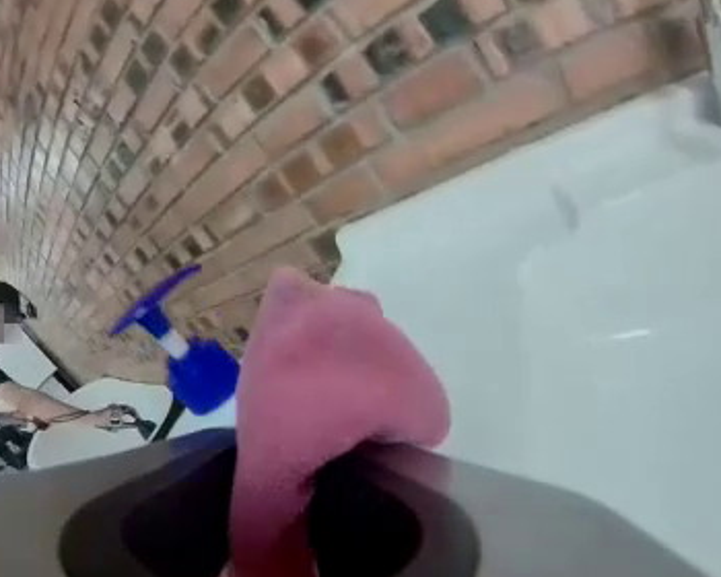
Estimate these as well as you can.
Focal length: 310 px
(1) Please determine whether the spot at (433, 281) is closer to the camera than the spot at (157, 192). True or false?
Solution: True
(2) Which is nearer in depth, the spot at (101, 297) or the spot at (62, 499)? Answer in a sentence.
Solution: Looking at the spot at (101, 297) and the spot at (62, 499), what sits nearer the lens is the spot at (62, 499).
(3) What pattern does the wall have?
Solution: The wall has a brick pattern in reddish-brown and tan tones with some darker blocks.
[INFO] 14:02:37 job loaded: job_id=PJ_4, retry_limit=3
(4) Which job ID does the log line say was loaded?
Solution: PJ_4
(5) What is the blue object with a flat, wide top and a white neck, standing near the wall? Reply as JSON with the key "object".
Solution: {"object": "pump dispenser"}
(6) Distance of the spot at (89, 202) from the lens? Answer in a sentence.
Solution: The z-distance from the camera to the spot at (89, 202) is 23.0 inches.
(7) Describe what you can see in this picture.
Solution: A gripper holds a pink cloth beside a white basin, with a blue pump dispenser and a brick-patterned wall behind it and part of a person at the left edge.
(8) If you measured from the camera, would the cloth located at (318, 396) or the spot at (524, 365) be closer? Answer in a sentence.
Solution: Of the cloth located at (318, 396) and the spot at (524, 365), nearest the camera position is the cloth located at (318, 396).
